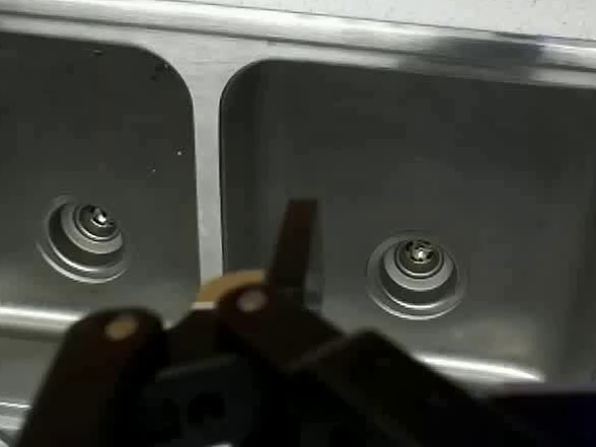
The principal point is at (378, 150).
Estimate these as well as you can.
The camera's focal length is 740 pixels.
(1) xyz of the drain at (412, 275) relative to the camera, in centimetres, axes x right, y up, z backward.
Solution: (3.5, -13.7, -79.7)
